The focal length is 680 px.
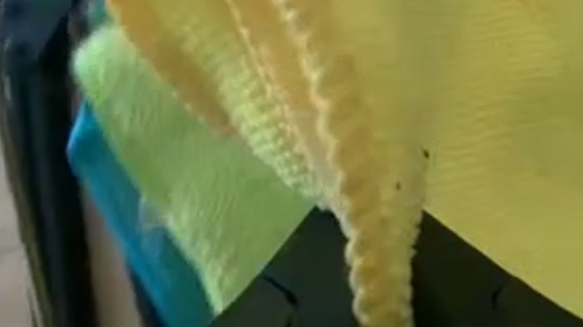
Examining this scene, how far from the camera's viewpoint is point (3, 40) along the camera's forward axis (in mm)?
322

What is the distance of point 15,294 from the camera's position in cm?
33.6

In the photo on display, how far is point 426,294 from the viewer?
0.07 m

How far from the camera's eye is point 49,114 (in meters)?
0.32

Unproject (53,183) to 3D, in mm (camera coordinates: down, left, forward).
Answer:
(9, 108, 314)

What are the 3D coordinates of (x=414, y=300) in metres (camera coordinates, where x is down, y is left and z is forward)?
(0.015, -0.014, 0.076)

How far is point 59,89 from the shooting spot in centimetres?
31.6

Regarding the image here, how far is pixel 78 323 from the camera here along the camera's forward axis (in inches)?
12.29

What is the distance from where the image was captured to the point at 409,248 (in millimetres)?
82

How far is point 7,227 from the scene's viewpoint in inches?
13.31

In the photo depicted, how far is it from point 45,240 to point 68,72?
0.08 m

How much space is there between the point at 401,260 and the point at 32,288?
0.27m

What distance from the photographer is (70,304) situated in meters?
0.31

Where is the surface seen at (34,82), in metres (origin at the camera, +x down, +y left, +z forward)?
(-0.038, 0.118, 0.314)
